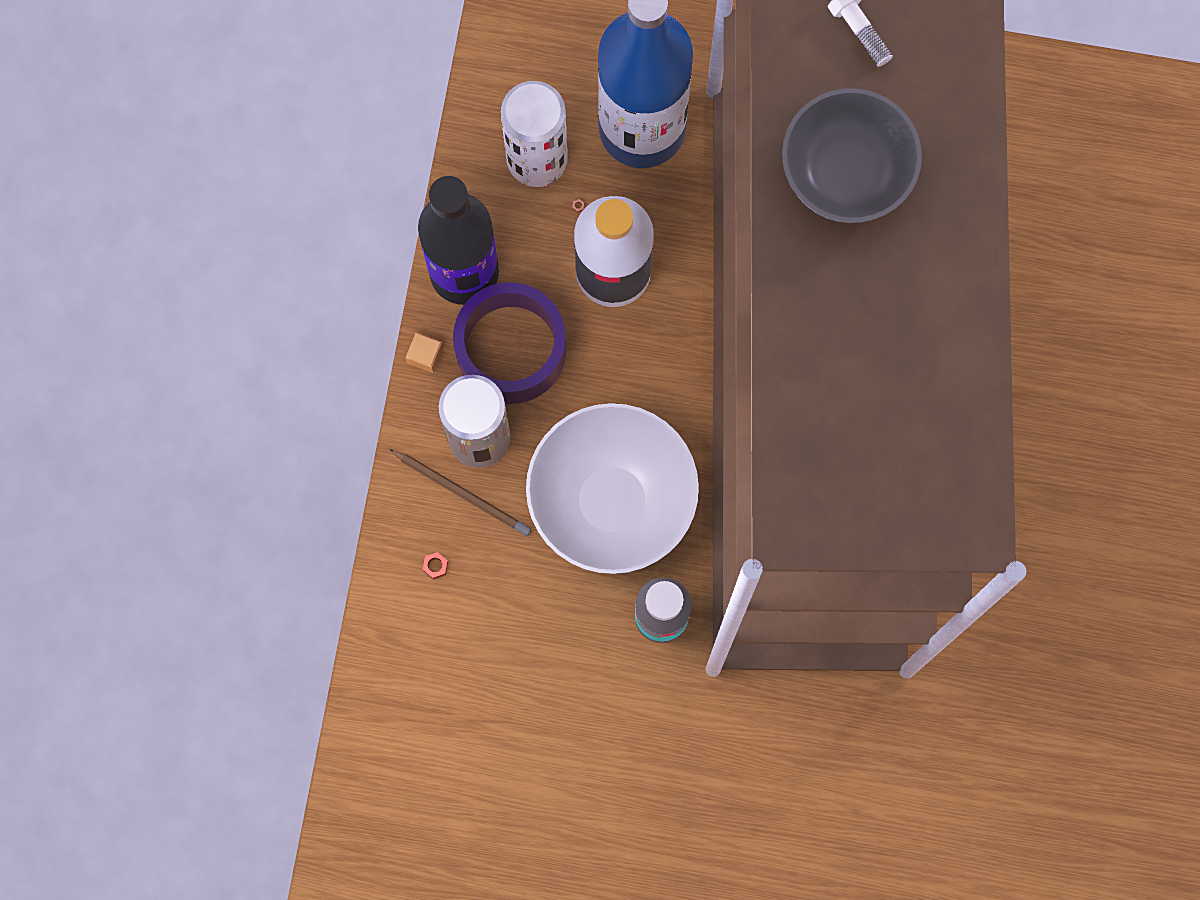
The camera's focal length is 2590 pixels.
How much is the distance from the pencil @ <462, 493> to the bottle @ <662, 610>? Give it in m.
Looks like 0.22 m.
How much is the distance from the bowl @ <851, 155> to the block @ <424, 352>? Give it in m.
Looks like 0.64 m.
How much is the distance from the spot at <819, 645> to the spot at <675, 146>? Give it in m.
Looks like 0.45 m.
